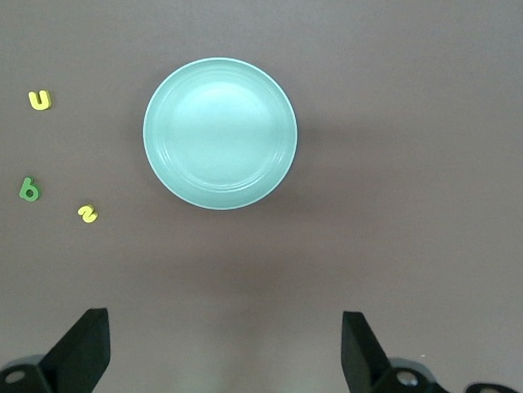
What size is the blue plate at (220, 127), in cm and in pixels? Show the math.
True size ~ 19.7 cm
Edges: (166, 79), (274, 187)
Apparent size = sqrt((274 - 166)**2 + (187 - 79)**2) = 153 px
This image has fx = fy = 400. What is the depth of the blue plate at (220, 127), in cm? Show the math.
Depth = focal length * true size / apparent size = 400 * 19.7 / 153 = 51.5 cm
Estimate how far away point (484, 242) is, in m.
0.587
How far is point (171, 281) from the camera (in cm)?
59.8
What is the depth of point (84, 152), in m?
0.543
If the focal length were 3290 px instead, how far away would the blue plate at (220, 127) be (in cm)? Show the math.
Depth = focal length * true size / apparent size = 3290 * 19.7 / 153 = 423.6 cm
